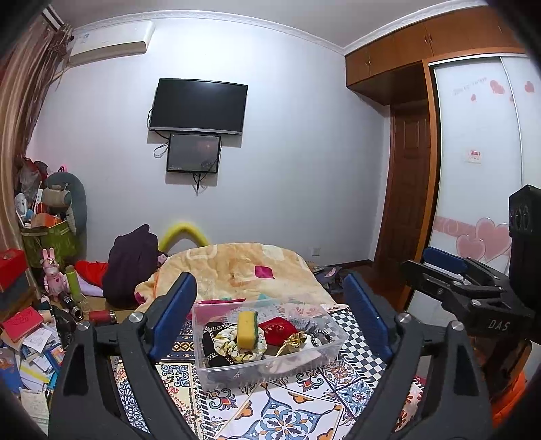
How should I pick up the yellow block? Grip its sides gently and lift straight up.
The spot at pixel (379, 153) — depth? 216.6 cm
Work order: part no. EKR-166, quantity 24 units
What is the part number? The part number is EKR-166.
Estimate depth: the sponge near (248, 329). 27.4 cm
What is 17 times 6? 102
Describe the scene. A robot's gripper reaches over a clear plastic bin of mixed items, resting on a boldly patterned surface. Behind it are two dark screens and an air conditioner on a pale wall, with clutter piled on the left. On the right are a brown wooden door and a white panel decorated with pink hearts.
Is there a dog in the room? No, there's no dog.
